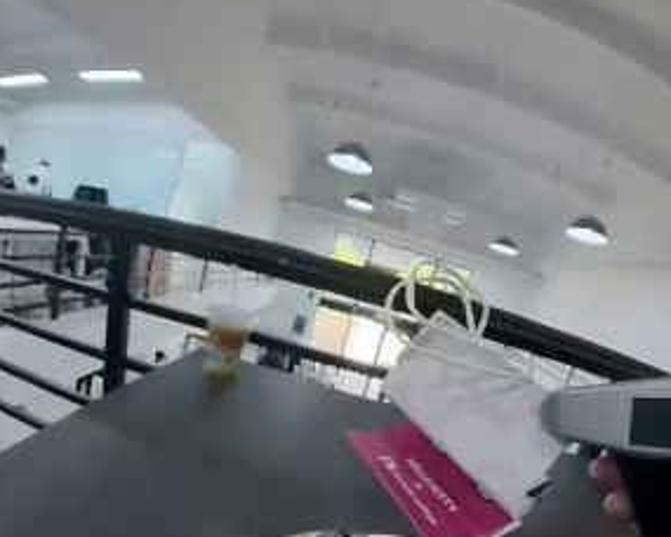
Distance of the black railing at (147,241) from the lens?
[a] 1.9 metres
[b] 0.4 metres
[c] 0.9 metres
[c]
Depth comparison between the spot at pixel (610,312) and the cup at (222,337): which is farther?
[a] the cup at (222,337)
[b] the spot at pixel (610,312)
[b]
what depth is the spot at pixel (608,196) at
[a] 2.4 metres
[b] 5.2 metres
[b]
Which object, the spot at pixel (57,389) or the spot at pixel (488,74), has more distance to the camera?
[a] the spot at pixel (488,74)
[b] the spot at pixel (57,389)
[a]
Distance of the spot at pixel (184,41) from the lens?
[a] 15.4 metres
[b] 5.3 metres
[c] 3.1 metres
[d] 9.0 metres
[c]
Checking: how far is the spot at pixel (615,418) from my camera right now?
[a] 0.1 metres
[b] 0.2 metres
[a]
